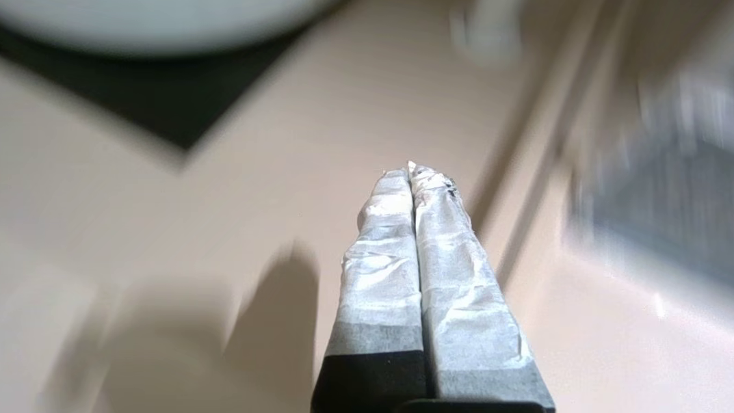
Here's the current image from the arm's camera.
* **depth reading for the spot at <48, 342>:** 21 cm
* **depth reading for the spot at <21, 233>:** 23 cm
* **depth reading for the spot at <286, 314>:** 23 cm
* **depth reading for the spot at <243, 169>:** 27 cm
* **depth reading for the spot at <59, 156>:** 26 cm
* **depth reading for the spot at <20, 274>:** 22 cm
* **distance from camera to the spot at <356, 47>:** 34 cm
